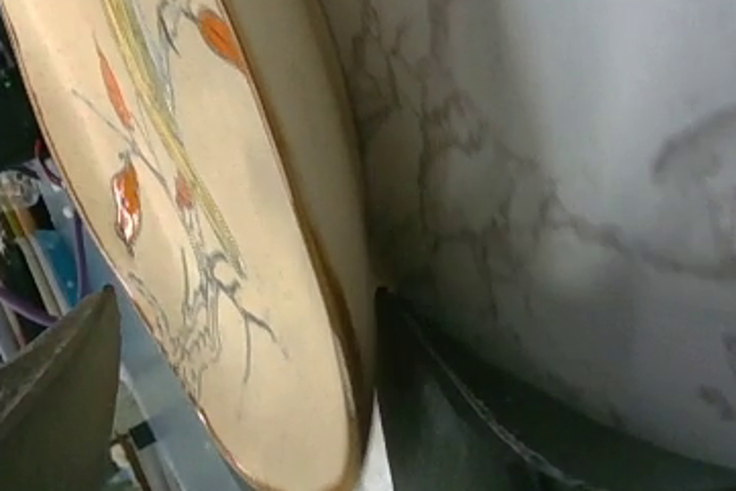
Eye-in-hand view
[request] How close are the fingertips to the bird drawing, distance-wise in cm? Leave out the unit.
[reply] 7.3
